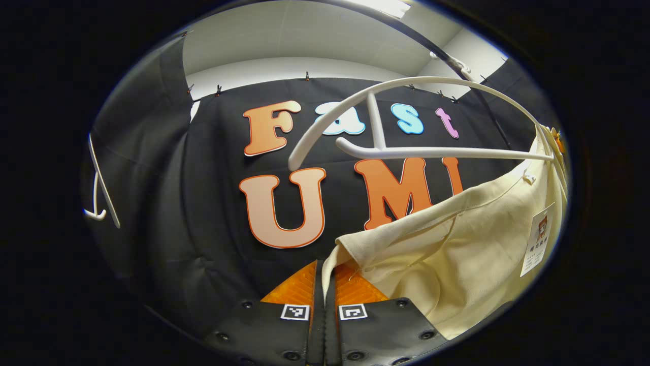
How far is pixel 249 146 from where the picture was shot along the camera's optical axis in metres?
0.613

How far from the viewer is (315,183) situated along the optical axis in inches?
23.01

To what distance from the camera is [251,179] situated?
1.887ft

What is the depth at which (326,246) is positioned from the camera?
1.759 feet

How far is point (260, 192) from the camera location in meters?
0.566

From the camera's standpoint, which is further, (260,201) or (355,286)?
(260,201)

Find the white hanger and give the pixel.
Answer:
[406, 117]

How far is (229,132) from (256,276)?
2.326 ft

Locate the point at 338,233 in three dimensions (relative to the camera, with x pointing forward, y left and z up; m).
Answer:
(0.548, -0.050, -0.190)

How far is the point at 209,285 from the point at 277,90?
109.0 centimetres

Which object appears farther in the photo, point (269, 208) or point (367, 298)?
point (269, 208)

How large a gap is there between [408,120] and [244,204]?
803 mm

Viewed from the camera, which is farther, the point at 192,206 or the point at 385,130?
the point at 385,130

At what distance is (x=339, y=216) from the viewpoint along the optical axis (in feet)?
1.845

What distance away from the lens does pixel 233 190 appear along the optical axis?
1.854ft

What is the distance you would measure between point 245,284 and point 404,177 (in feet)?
2.581

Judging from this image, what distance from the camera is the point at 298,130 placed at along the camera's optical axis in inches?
25.86

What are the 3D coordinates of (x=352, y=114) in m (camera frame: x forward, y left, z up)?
(0.690, -0.134, 0.378)
